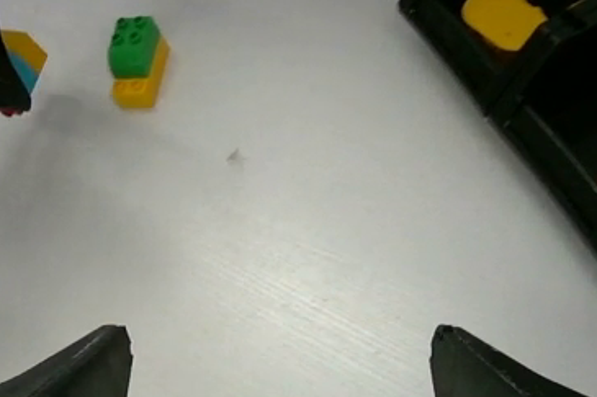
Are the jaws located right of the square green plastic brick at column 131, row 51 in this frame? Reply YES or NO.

YES.

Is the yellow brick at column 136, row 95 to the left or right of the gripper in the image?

Left.

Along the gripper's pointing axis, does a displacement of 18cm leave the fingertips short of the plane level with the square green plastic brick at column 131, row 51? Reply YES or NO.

YES.

